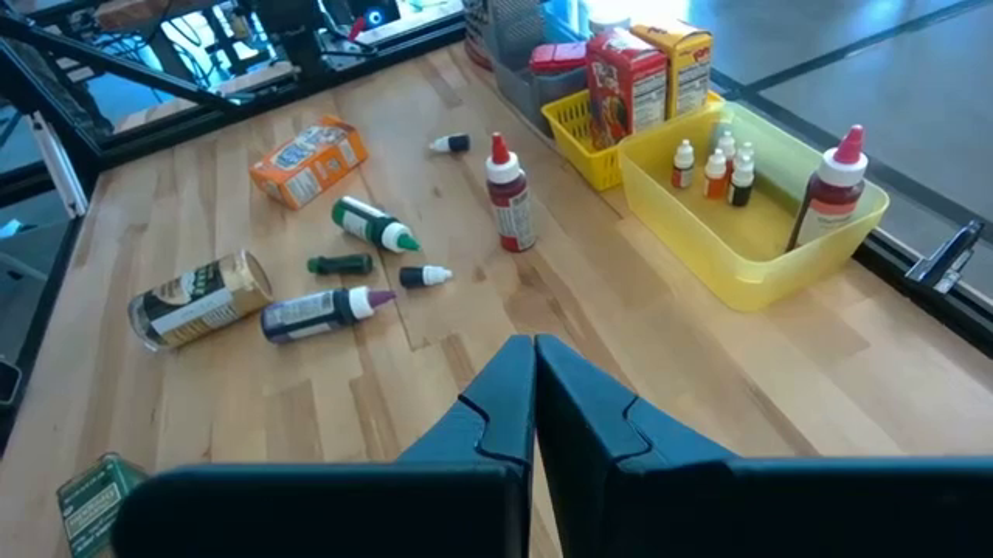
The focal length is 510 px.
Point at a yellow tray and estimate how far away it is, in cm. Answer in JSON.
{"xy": [719, 248], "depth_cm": 36.1}
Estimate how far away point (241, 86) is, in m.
0.834
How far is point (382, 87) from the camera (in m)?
0.775
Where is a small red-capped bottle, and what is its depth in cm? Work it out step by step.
Position in the image: (505, 175)
Opposite edges: (489, 196), (527, 188)
Span in pixels = √((527 - 489)² + (196 - 188)²) = 39 px
True span ≈ 3.3 cm
Distance from the camera = focal length × true span / span in pixels = 510 × 3.3 / 39 = 43.2 cm
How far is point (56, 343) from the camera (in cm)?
51.7
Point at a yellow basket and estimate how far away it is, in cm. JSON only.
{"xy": [567, 113], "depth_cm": 54.3}
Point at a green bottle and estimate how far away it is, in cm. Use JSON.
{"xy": [374, 225], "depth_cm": 49.9}
